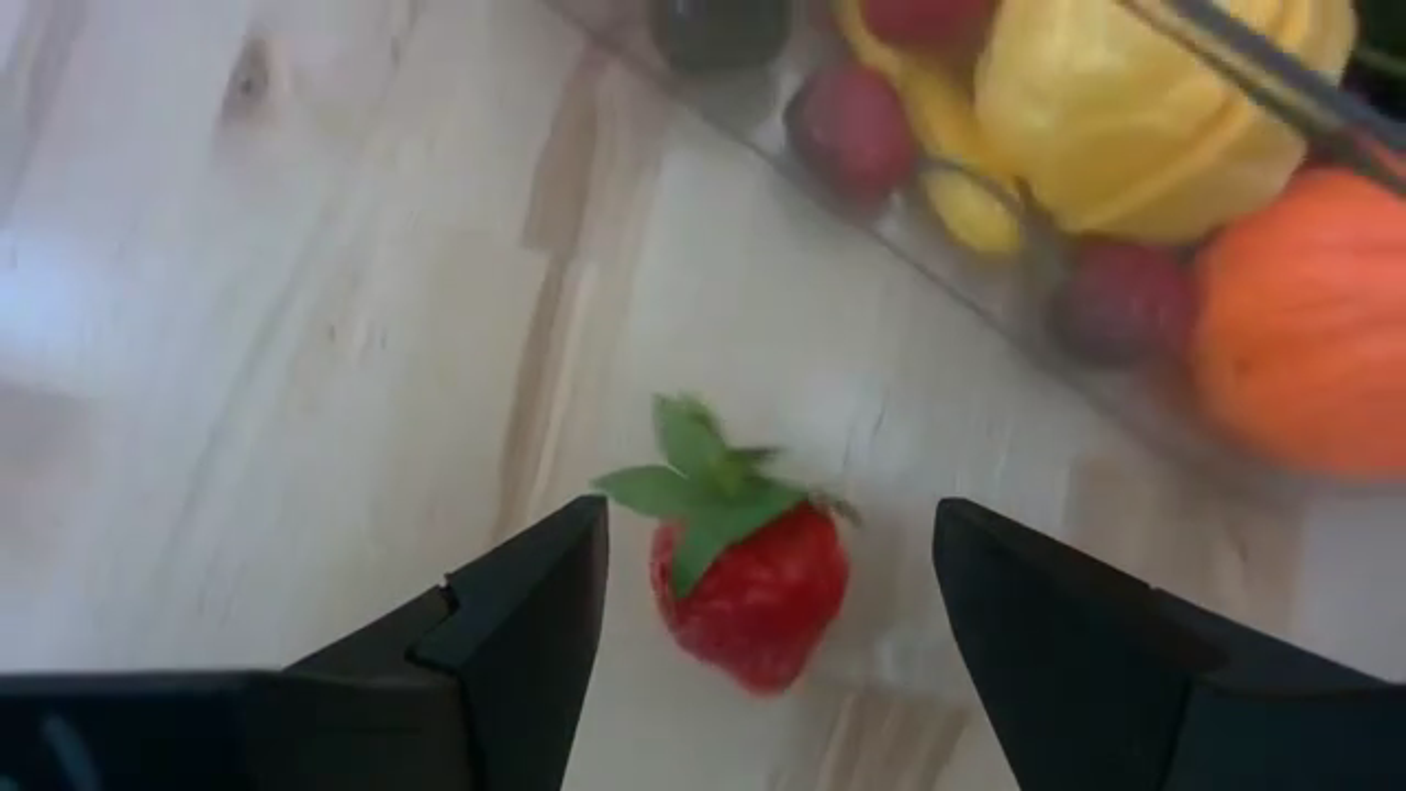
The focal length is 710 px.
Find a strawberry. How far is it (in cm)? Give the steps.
Location: (750, 563)
Endpoints: (618, 470), (829, 620)
Size in the image = sqrt((829 - 618)^2 + (620 - 470)^2) = 259 px
Physical size: about 4.5 cm
Depth = focal length * physical size / size in the image = 710 * 4.5 / 259 = 12.3 cm
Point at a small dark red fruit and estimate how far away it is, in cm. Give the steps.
Location: (846, 121)
Endpoints: (807, 83), (903, 179)
Size in the image = sqrt((903 - 807)^2 + (179 - 83)^2) = 136 px
Physical size: about 2.6 cm
Depth = focal length * physical size / size in the image = 710 * 2.6 / 136 = 13.6 cm
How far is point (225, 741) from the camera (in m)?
0.035
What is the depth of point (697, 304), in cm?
13.4
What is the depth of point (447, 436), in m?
0.131
